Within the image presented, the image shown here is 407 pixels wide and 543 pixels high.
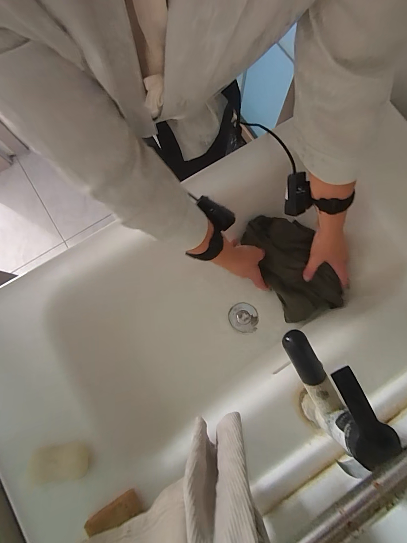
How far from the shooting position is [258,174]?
52.9 cm

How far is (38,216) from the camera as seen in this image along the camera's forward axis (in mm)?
1411

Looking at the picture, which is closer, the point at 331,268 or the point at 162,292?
the point at 331,268

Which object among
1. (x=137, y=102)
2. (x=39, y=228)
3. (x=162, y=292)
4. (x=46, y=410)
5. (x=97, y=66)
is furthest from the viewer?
(x=39, y=228)

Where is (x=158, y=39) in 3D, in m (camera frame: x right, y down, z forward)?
(-0.035, -0.181, 0.205)

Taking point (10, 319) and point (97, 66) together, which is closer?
point (97, 66)

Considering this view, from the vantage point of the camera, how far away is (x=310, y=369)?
0.302 meters

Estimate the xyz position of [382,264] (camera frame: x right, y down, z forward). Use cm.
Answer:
(33.7, -1.4, 49.6)

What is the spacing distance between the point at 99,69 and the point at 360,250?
1.693 feet

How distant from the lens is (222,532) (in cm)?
18.3

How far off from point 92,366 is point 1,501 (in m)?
0.208

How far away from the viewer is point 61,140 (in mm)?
220

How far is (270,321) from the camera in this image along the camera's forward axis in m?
0.566

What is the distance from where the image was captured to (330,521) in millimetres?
161

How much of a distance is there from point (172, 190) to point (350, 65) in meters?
0.220

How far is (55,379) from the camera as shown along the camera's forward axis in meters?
0.426

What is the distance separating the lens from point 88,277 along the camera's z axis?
19.41 inches

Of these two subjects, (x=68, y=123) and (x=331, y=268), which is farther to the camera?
(x=331, y=268)

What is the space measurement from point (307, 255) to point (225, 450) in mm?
363

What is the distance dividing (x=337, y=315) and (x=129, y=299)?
0.419 m

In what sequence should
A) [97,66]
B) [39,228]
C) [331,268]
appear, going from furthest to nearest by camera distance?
[39,228] → [331,268] → [97,66]

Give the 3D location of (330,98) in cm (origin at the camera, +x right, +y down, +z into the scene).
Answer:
(14.5, -19.7, 30.0)

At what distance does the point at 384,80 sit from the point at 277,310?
0.406 m
